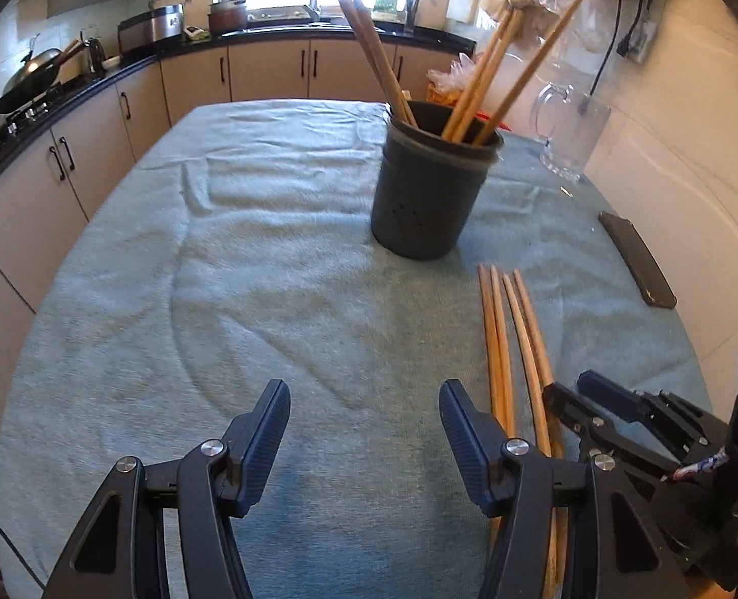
lens-to-point (457, 480) distance: 5.6 in
point (115, 337) camera depth: 6.2 in
distance from point (115, 337) to point (457, 480): 9.0 in
point (363, 563) depth value: 4.3 in
